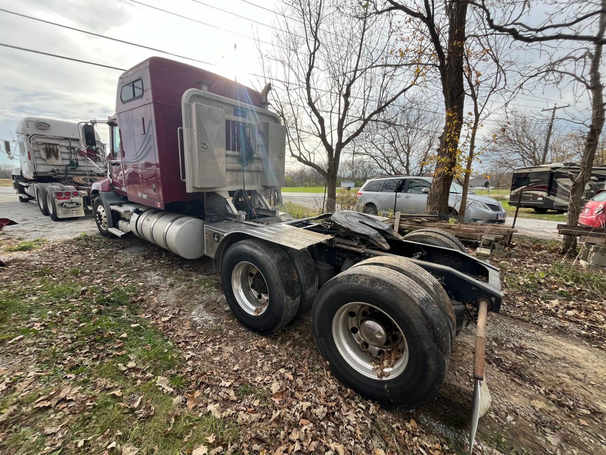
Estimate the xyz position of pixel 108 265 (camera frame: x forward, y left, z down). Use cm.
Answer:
(534, 402, 79)

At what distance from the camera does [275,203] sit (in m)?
6.11

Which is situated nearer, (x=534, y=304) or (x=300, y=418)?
(x=300, y=418)

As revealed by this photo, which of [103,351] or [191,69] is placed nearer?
[103,351]

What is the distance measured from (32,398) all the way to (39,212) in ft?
44.4

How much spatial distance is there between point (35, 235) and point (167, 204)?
16.6 ft

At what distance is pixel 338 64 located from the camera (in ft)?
30.0

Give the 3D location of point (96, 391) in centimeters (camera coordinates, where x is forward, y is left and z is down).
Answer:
(234, 186, 148)

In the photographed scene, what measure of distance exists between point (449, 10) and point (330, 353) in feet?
28.6

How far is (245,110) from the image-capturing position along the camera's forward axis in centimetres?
490

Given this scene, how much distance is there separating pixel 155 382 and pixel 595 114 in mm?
9776

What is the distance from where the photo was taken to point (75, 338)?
119 inches

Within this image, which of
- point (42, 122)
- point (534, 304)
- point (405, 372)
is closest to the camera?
point (405, 372)

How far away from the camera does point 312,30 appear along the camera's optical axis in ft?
28.7

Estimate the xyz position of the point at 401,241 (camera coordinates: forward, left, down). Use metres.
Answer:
(3.43, -1.30, 0.18)

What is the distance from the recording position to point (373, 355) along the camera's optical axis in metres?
2.44

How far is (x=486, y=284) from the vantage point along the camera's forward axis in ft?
8.19

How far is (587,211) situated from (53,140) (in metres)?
19.0

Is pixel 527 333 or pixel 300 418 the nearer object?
pixel 300 418

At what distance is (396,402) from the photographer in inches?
85.0

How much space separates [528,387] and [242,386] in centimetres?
283

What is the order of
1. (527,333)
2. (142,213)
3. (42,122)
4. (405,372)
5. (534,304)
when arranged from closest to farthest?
(405,372) < (527,333) < (534,304) < (142,213) < (42,122)

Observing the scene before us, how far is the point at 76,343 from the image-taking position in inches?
115
